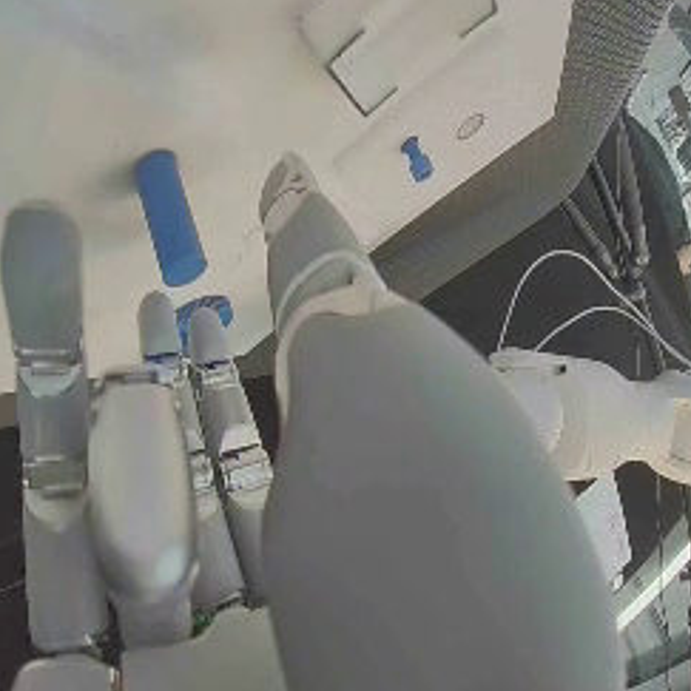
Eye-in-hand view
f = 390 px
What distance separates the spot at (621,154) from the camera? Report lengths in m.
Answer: 0.595 meters
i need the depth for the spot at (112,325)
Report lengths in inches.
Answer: 8.6 inches
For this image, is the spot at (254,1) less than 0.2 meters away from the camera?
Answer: Yep
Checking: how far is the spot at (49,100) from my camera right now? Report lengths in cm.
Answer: 8.7 centimeters
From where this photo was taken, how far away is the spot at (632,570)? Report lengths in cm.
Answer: 100.8 centimeters
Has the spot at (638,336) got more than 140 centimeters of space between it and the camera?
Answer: Nope
